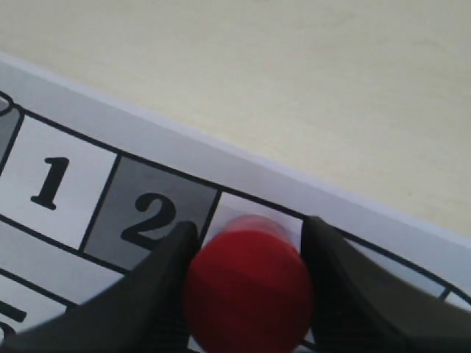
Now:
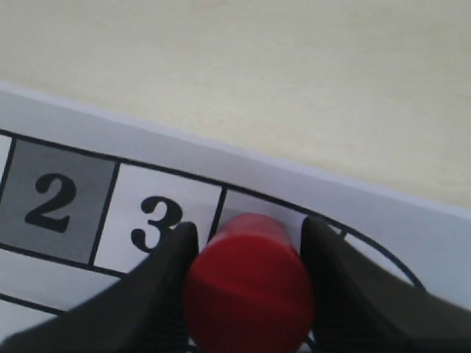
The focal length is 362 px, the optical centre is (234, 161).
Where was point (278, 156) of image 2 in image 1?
[384, 203]
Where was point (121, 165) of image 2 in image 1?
[223, 192]
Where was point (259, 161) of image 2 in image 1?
[364, 206]
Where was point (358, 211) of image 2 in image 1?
[461, 269]
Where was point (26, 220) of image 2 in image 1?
[121, 237]
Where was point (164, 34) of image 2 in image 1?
[279, 70]
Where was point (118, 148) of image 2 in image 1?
[221, 176]
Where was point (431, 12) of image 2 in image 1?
out of view
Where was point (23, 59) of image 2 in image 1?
[136, 78]
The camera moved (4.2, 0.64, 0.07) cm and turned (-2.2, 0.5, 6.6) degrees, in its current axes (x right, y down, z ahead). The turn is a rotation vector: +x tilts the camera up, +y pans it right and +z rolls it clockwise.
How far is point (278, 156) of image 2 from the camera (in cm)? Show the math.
In image 1: (384, 203)
Lens distortion: small
With the camera's turn undone = (384, 203) rotated by (2.2, -0.5, -6.6) degrees = (383, 172)
Shift in x = 383 − 278 = 105 px
Pixels from centre = 383 − 234 = 149 px
Depth = (focal length × move right − pixels from centre × move ahead) / shift = (362 × 4.2 − 149 × 0.07) / 105 = (1520.4 − 10.43) / 105 = 1509.97 / 105 = 14.4 cm
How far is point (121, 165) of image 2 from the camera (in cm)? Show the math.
In image 1: (223, 192)
Lens distortion: small
With the camera's turn undone = (223, 192) rotated by (2.2, -0.5, -6.6) degrees = (223, 179)
Shift in x = 223 − 121 = 102 px
Pixels from centre = 223 − 234 = -11 px
Depth = (focal length × move right − pixels from centre × move ahead) / shift = (362 × 4.2 − (-11) × 0.07) / 102 = (1520.4 − (-0.77)) / 102 = 1521.17 / 102 = 14.9 cm
